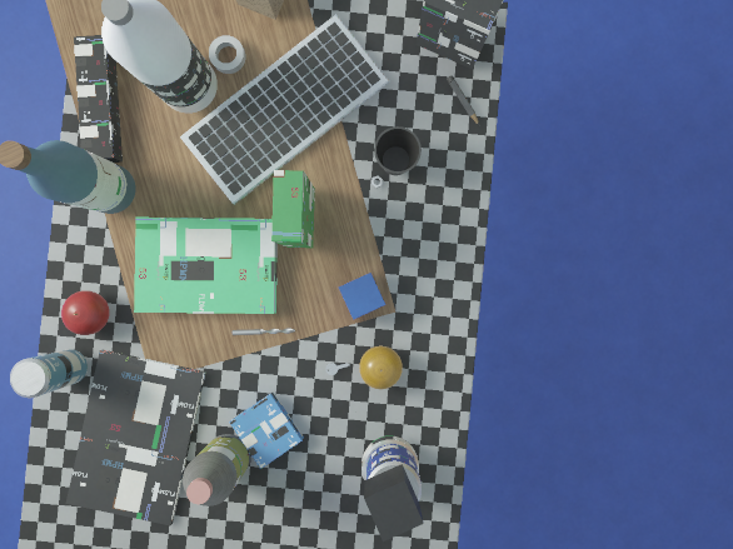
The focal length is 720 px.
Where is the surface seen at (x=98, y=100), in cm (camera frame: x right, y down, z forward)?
(-39.5, -25.6, 105.8)

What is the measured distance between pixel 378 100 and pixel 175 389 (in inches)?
21.05

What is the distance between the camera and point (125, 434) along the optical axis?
3.548ft

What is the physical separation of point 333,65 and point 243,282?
1.155 feet

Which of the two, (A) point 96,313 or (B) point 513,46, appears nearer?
(A) point 96,313

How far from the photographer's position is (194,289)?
1.064 metres

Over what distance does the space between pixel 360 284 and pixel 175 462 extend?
387mm

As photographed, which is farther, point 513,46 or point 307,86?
point 513,46

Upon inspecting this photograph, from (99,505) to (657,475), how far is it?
141.5 cm

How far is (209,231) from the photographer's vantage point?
1.064 metres

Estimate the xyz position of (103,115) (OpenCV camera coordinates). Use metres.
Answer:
(-0.387, -0.234, 1.057)

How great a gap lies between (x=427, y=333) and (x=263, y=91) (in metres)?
0.442

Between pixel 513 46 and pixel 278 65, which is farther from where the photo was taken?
pixel 513 46

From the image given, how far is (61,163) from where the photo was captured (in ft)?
2.865

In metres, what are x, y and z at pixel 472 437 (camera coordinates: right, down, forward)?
(0.277, 0.426, 1.873)

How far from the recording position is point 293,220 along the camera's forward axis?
3.000ft

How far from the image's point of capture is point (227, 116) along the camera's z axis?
1.077m

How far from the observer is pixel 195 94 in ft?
3.361

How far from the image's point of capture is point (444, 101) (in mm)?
1092

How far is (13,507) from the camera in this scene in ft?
6.179

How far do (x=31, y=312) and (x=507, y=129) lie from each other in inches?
52.57
